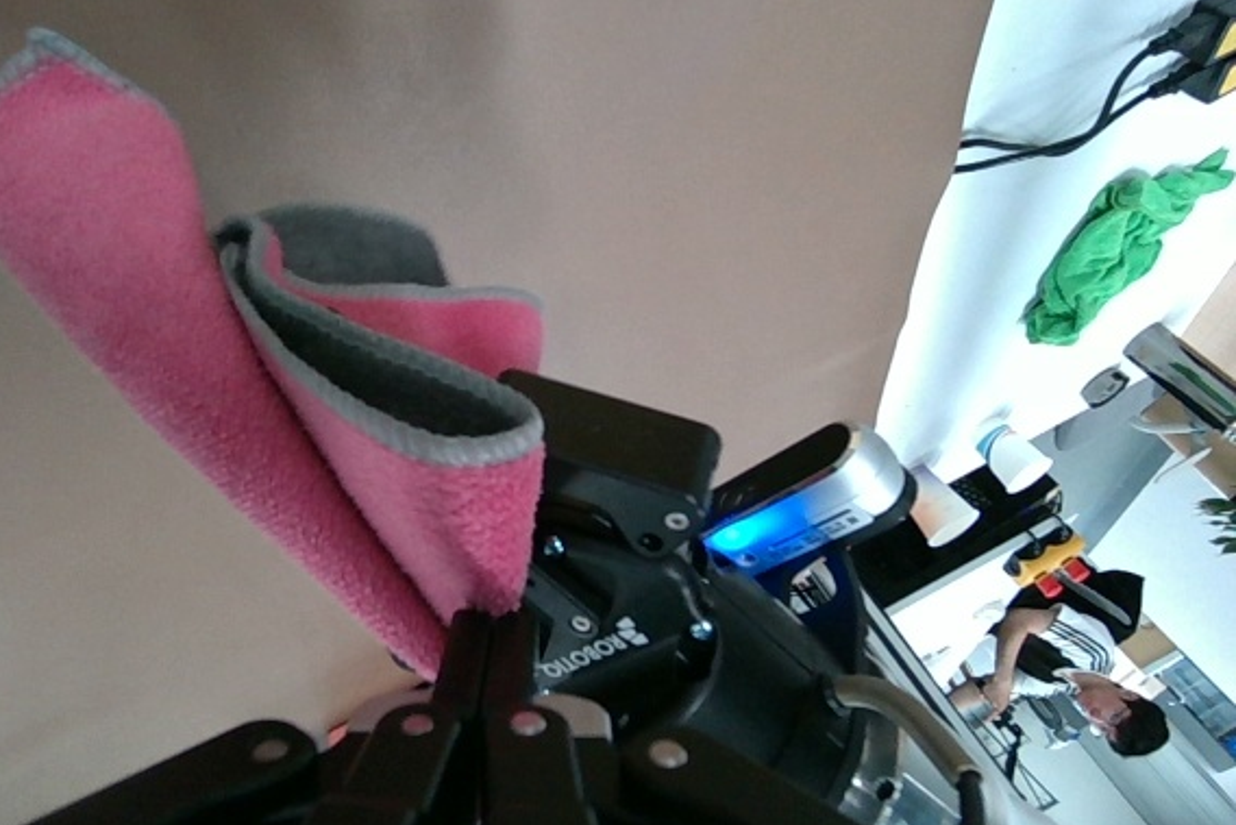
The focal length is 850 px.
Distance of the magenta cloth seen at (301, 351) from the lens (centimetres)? 16.5 centimetres
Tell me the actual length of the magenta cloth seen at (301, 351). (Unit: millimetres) 131 millimetres
